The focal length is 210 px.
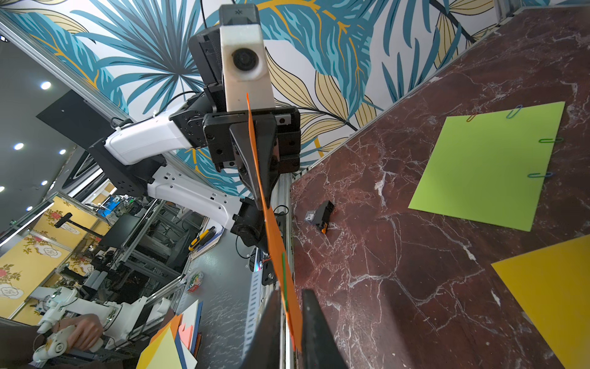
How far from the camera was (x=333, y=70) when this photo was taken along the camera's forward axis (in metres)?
0.613

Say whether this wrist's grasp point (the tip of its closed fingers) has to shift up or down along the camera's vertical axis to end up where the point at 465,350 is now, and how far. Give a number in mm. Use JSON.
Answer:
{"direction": "down", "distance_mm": 126}

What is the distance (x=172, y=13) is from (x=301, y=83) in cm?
37.5

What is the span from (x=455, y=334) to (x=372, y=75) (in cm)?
60.2

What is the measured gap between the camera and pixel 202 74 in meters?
0.264

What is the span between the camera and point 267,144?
0.185m

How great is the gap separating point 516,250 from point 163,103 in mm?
853

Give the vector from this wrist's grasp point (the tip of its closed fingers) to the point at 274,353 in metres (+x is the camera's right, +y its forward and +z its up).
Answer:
(-0.005, -0.033, 0.003)

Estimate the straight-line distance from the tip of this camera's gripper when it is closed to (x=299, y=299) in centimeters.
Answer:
36.9

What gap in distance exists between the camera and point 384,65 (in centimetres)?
60.7

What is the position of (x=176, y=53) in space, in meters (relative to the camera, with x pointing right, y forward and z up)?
(-0.320, 0.584, 0.338)

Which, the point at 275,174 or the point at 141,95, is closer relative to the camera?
the point at 275,174

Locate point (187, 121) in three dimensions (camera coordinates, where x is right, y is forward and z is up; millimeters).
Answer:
(-150, 302, 81)

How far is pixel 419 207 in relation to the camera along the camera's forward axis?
14.31 inches

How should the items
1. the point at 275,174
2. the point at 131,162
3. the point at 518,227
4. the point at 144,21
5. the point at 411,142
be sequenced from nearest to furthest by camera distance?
the point at 275,174 → the point at 518,227 → the point at 131,162 → the point at 411,142 → the point at 144,21

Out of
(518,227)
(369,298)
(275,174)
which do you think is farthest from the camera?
(369,298)

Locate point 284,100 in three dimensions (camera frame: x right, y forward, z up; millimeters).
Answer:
(-17, 658, 242)

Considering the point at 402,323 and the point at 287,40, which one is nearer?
the point at 402,323

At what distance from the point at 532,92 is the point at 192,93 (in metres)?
0.780

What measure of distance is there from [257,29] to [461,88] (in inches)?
20.34

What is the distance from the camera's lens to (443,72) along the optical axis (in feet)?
1.731

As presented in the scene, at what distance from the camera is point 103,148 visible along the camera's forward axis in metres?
0.372

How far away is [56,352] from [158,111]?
68.8cm

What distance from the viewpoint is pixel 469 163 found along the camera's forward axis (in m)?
0.349

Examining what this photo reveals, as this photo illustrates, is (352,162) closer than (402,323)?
No

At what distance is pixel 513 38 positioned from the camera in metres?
0.443

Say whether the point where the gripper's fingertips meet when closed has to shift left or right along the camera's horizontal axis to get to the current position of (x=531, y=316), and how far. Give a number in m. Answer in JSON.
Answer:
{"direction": "right", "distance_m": 0.250}
